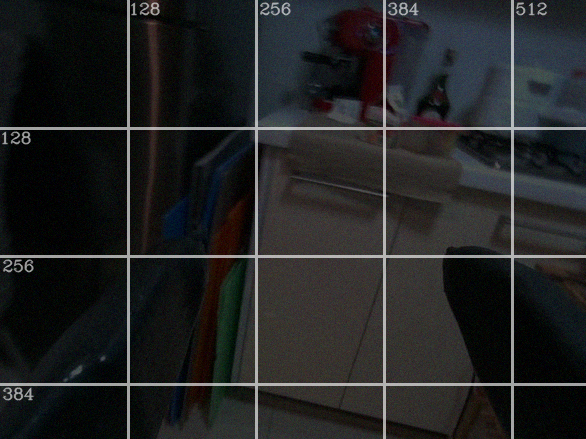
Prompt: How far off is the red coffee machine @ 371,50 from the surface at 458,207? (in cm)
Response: 48.0 cm.

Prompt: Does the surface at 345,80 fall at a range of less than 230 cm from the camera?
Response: Yes.

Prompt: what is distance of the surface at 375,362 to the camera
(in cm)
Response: 92.6 cm.

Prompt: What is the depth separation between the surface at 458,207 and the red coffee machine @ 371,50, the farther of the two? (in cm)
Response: 20.5 cm.

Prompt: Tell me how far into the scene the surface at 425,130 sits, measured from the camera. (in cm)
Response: 70.7 cm.

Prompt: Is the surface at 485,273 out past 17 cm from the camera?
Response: No.

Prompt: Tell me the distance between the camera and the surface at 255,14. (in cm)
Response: 103.9 cm.

